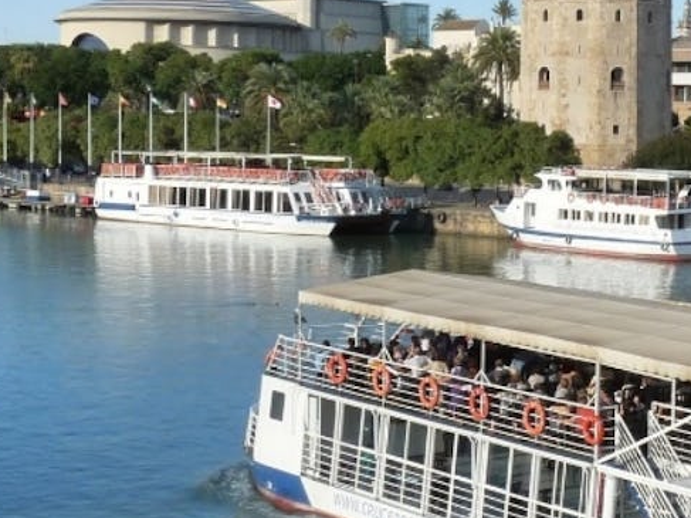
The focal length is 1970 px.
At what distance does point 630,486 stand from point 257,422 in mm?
7754

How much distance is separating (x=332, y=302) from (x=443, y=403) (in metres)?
3.30

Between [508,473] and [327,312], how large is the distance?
85.6 feet

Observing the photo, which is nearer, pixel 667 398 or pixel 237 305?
pixel 667 398

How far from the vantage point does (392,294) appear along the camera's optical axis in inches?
1140

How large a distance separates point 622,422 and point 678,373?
1.28m

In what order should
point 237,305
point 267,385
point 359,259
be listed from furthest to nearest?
point 359,259 > point 237,305 > point 267,385

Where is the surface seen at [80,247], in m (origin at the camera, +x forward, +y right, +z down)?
(78.68, -10.62, -0.45)

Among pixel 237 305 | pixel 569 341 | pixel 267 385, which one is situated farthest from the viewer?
pixel 237 305

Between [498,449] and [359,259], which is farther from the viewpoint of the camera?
[359,259]

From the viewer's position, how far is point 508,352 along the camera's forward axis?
1106 inches

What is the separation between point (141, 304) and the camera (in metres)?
56.8

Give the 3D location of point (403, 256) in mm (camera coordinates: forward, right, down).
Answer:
(75784, 2237, -109)

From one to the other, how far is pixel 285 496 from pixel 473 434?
4852 millimetres

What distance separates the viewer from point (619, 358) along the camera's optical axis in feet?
77.8

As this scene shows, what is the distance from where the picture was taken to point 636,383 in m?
25.4

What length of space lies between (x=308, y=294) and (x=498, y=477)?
4.69 m

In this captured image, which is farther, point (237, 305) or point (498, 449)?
point (237, 305)

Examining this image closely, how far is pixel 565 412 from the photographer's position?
24.4 meters

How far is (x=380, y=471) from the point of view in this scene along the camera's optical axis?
27.5 m

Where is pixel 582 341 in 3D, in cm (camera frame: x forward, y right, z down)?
(2453, 295, 102)

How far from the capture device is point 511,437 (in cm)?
2550

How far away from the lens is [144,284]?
6305 cm
